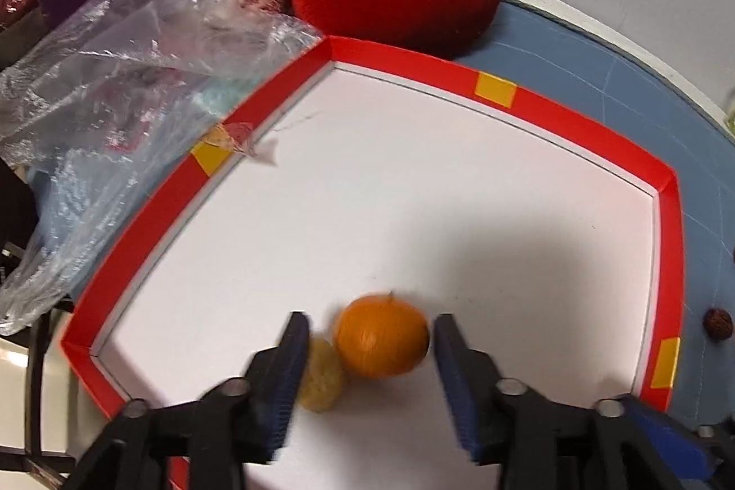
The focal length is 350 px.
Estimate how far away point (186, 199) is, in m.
0.171
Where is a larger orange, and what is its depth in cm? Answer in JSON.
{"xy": [380, 334], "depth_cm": 11.3}
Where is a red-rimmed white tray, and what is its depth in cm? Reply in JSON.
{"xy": [427, 179], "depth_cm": 18.6}
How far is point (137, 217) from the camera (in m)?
0.146
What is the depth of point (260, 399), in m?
0.079
